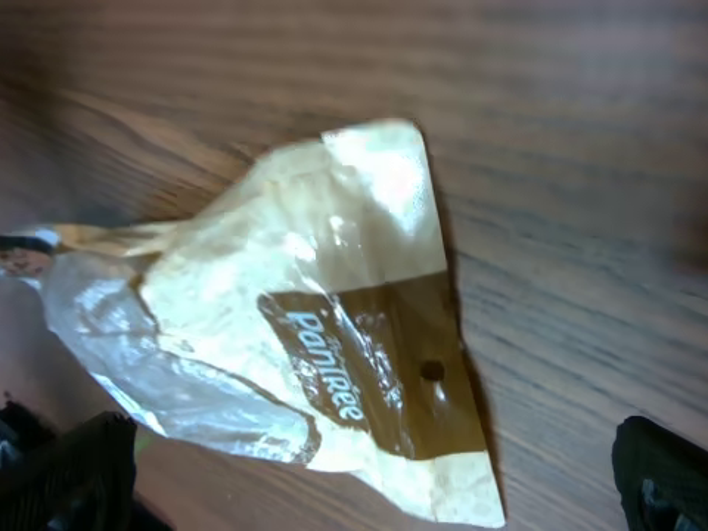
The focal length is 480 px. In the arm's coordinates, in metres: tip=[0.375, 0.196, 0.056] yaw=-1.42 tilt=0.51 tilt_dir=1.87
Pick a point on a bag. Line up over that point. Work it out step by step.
Bag: at (252, 317)
Where the gripper would land: (485, 294)
Offset right in the image ≈ -0.071 m
Offset up in the image ≈ -0.017 m
Image right, in the arm's axes = (cos(yaw), sin(yaw)) = (cos(-1.42), sin(-1.42)) = (0.150, -0.989)
Image up, in the arm's axes = (-sin(yaw), cos(yaw)) = (0.989, 0.150)
Move = offset right × image right + offset up × image up = -0.071 × (0.150, -0.989) + (-0.017) × (0.989, 0.150) = (-0.027, 0.068) m
Target = tip + move = (0.375, 0.196) + (-0.027, 0.068) = (0.348, 0.264) m
Distance to move = √((-0.027)² + 0.068²) = 0.073 m
Already lined up (within 0.02 m)? 0.073 ≥ 0.02, so no
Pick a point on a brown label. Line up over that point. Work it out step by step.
Brown label: at (368, 338)
Where the gripper would land: (485, 294)
Offset right in the image ≈ -0.031 m
Offset up in the image ≈ -0.016 m
Image right, in the arm's axes = (cos(yaw), sin(yaw)) = (cos(-1.42), sin(-1.42)) = (0.150, -0.989)
Image up, in the arm's axes = (-sin(yaw), cos(yaw)) = (0.989, 0.150)
Move = offset right × image right + offset up × image up = -0.031 × (0.150, -0.989) + (-0.016) × (0.989, 0.150) = (-0.020, 0.028) m
Target = tip + move = (0.375, 0.196) + (-0.020, 0.028) = (0.355, 0.224) m
Distance to move = √((-0.020)² + 0.028²) = 0.034 m
Already lined up (within 0.02 m)? 0.034 ≥ 0.02, so no
